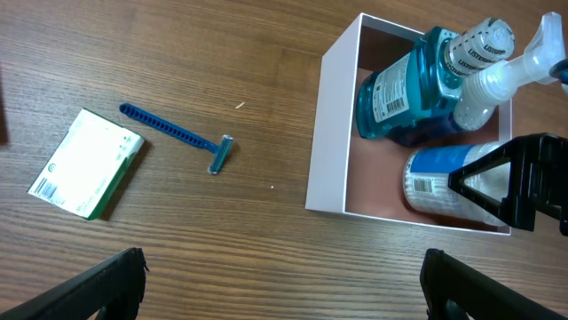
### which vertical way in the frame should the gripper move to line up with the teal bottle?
up

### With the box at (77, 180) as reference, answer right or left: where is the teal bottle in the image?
right

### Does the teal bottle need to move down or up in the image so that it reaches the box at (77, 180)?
down

